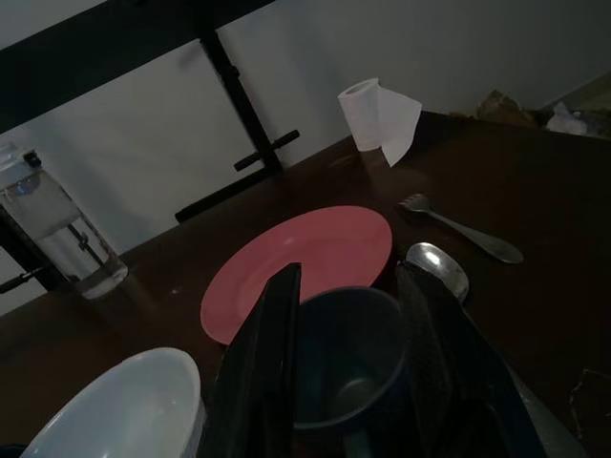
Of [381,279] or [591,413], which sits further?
[381,279]

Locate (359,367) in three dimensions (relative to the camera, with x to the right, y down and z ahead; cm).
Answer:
(3.2, 8.6, 23.2)

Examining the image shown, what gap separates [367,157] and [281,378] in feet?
1.842

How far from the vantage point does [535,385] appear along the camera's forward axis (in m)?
0.198

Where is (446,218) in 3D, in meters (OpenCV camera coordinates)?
(0.133, -0.005, 0.369)

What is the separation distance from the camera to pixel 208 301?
40.2 cm

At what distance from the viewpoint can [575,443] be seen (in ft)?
0.555

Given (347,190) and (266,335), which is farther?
(347,190)

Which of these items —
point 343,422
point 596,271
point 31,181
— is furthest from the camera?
point 31,181

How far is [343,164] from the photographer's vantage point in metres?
0.622

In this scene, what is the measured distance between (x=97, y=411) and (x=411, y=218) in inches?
12.38

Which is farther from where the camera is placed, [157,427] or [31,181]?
[31,181]

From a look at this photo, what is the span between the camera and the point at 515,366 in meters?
0.213

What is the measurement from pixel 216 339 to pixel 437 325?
0.291m

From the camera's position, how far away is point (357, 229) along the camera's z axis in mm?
408

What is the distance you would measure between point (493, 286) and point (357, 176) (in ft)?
1.024

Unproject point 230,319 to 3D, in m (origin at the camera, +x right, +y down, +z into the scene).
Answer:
(-0.072, 0.092, 0.371)

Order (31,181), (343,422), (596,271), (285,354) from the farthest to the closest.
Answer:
(31,181) > (596,271) > (343,422) > (285,354)

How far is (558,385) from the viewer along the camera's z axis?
0.194 metres

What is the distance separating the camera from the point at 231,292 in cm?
41.2

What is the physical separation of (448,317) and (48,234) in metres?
0.581

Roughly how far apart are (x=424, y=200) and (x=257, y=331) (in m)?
0.357

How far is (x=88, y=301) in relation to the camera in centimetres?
58.9
